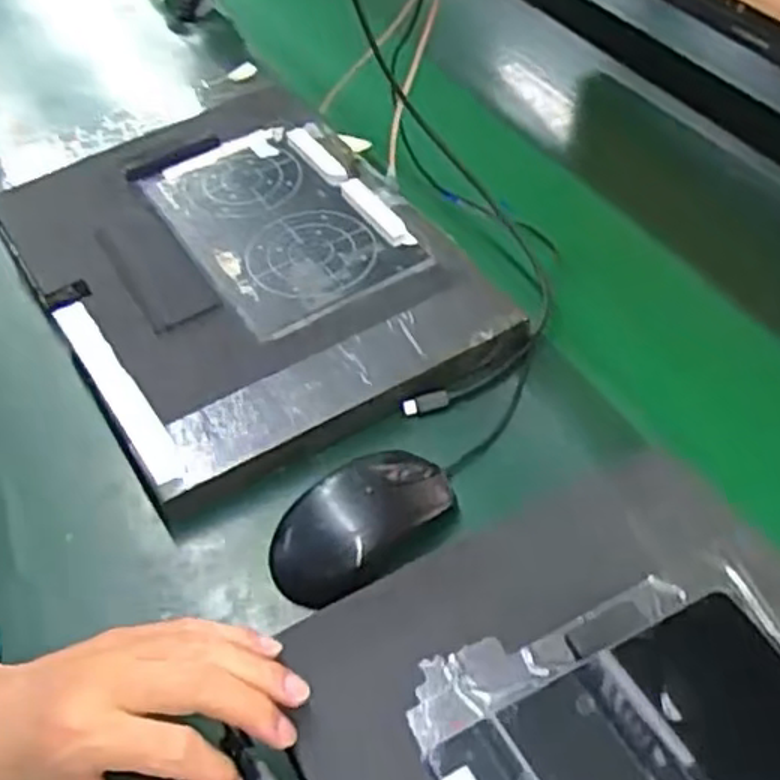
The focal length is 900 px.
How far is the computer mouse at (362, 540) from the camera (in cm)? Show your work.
Endpoints: (279, 592), (426, 459)
Real size ≈ 11.2 cm
Size in pixels = √((426 - 279)² + (592 - 459)²) = 198 px
Distance = focal length · real size / size in pixels = 900 · 11.2 / 198 = 50.9 cm
